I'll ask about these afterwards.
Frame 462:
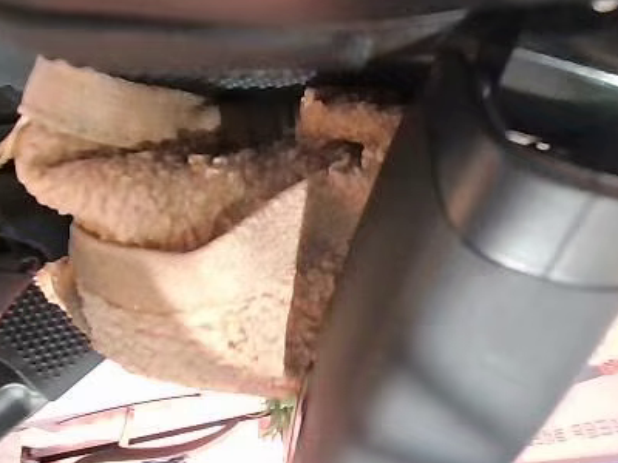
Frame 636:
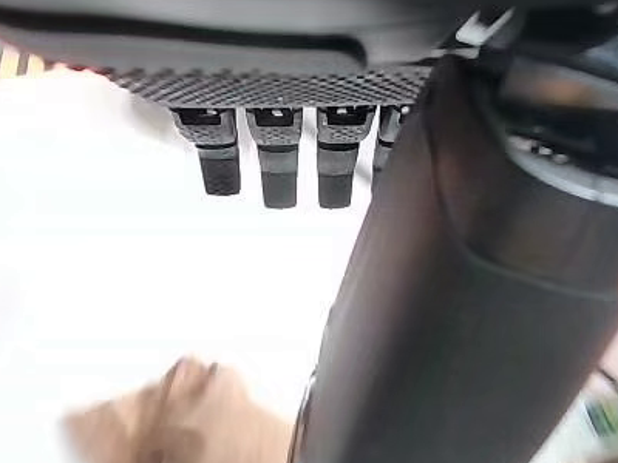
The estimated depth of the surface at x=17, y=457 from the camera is 20.4 centimetres.
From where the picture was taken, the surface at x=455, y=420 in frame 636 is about 7.0 centimetres away.
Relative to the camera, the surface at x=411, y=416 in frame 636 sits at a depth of 7.1 centimetres.
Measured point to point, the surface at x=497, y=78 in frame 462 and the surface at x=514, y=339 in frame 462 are 3.1 centimetres apart.
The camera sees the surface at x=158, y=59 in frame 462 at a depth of 6.4 centimetres.
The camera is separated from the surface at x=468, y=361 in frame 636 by 6.4 centimetres.
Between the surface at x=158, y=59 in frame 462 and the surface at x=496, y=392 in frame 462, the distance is 6.4 centimetres.
